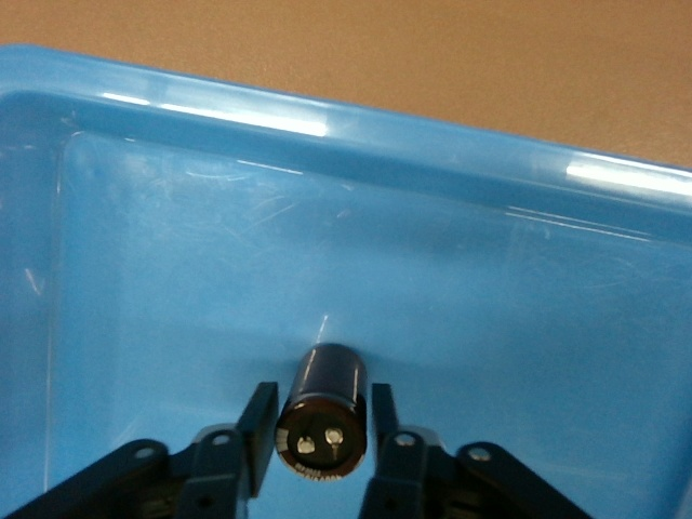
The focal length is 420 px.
- pixel (496,172) vs pixel (523,455), which is further away
Reply in plain English.
- My answer is pixel (523,455).
- Looking at this photo, what's the depth of the capacitor seen at (322,416)? Reply in plain English.
- About 13.3 cm from the camera.
- How far from the camera would you say pixel (668,93) is? Reply in plain English.
- That's 15.3 cm.
- whether pixel (527,157) is farther from the viewer than pixel (263,490)
- No.
- Pixel (167,216) — depth? Reply in plain English.
- Around 16.8 cm.
- Depth reading at pixel (572,404)? Reply in plain English.
- Maybe 17.7 cm.
